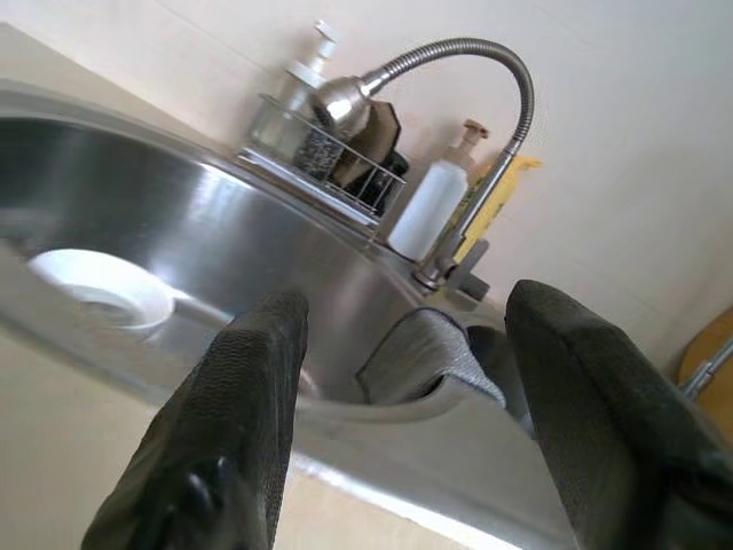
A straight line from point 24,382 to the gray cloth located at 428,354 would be 29.6 centimetres long.
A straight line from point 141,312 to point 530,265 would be 51.3 centimetres long.
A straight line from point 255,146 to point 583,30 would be 43.8 centimetres long.
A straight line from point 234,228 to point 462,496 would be 40.2 centimetres long.
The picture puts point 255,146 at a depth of 56.0 centimetres.
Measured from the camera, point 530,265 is 67.8 centimetres away.
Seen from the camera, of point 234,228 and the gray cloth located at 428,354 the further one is point 234,228.
